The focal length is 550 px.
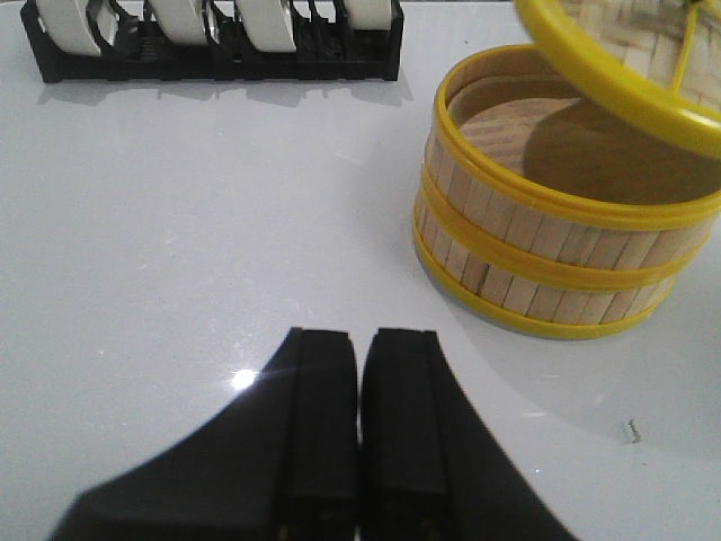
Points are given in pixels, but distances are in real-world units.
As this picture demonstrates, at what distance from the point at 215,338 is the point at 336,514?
1.114 ft

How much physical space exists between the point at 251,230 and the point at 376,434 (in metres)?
0.405

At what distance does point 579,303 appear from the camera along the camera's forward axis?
387mm

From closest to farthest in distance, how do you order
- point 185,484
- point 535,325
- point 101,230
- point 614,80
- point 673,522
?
point 185,484 → point 614,80 → point 673,522 → point 535,325 → point 101,230

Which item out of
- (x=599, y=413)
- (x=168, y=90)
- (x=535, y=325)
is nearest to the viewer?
(x=599, y=413)

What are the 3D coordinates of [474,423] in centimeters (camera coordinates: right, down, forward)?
(1.8, 2.7, 8.6)

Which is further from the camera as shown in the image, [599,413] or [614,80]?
[599,413]

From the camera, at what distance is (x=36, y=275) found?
0.422 m

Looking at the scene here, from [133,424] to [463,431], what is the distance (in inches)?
12.47

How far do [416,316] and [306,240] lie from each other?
0.117 m

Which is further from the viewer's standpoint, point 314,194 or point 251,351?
point 314,194

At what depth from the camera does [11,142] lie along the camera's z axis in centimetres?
53.8

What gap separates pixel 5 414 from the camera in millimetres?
344

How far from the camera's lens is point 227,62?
63.1cm

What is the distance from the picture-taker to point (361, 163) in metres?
0.553

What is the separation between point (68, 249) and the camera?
443mm

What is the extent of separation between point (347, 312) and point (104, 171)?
0.275 m

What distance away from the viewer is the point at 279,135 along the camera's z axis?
22.73 inches

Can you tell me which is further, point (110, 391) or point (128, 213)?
point (128, 213)

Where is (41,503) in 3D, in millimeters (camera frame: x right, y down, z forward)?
(-178, 144, 310)

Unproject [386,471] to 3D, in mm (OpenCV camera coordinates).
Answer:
(3, 30, 74)

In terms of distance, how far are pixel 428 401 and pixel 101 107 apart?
1.973ft

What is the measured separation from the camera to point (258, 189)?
1.684 feet
